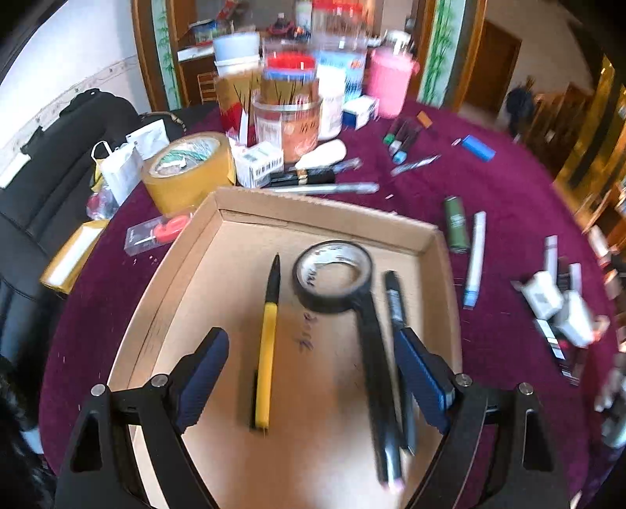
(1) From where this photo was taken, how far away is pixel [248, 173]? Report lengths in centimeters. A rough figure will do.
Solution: 24 cm
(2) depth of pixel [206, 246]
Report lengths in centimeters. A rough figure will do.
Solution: 21 cm
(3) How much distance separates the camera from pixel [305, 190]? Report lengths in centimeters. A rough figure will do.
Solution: 25 cm
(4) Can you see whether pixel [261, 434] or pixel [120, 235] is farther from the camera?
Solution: pixel [120, 235]
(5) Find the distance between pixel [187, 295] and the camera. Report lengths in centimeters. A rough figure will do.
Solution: 18 cm
